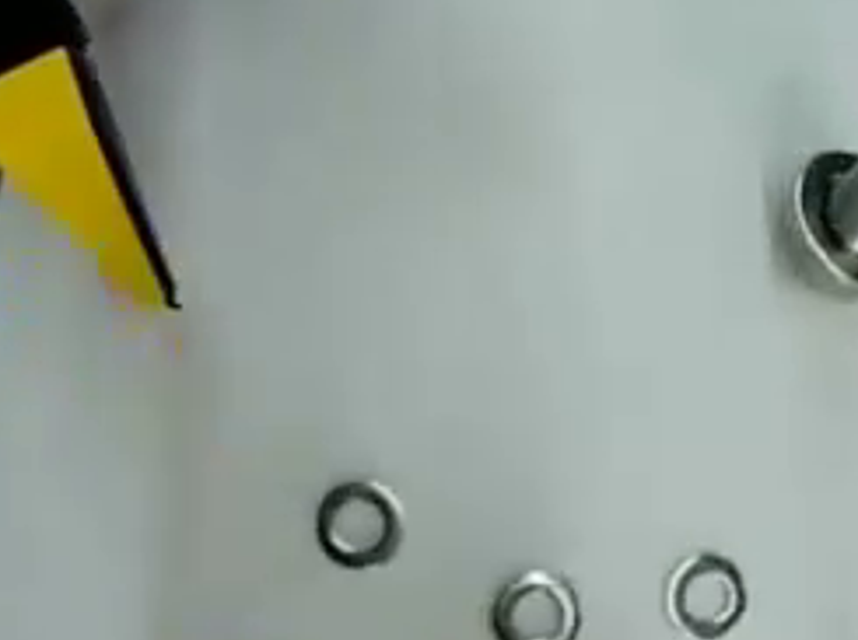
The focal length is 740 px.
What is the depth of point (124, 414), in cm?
16.7
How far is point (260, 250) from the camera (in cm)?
17.4
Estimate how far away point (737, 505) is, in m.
0.153
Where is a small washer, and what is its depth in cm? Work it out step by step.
Position in the image: (358, 550)
Edge pixels: (358, 480), (358, 568)
Apparent span = 568 - 480 = 88 px
Real span ≈ 1.9 cm
Depth = focal length × real span / apparent span = 740 × 1.9 / 88 = 16.0 cm
